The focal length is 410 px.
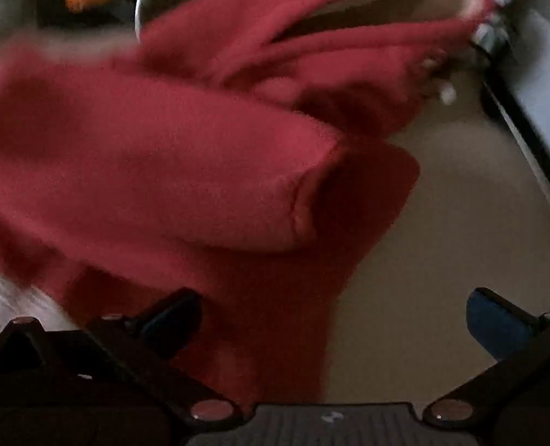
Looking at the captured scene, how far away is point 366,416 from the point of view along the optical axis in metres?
0.056

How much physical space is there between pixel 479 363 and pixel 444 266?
0.229 ft

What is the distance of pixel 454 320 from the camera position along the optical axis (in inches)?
8.90

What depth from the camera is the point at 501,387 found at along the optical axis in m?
0.057

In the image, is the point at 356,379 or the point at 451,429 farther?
the point at 356,379

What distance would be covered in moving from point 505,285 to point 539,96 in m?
0.173

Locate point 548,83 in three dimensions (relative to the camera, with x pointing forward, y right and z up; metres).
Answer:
(0.275, 0.226, 0.117)

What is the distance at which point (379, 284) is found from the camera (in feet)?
0.785

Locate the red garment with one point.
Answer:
[152,165]

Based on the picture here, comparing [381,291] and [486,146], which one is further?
[486,146]

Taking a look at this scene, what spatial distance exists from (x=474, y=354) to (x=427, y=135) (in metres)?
0.202

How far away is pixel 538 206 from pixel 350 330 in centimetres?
20.9

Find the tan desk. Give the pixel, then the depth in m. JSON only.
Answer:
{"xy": [447, 230], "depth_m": 0.271}

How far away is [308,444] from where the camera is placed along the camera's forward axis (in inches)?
2.00

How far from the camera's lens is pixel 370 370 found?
204 mm

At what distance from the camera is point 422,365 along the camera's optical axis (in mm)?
207

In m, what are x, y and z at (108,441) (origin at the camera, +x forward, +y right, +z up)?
(0.050, -0.025, -0.031)

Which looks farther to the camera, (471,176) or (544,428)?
(471,176)

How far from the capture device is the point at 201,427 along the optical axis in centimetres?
5.6
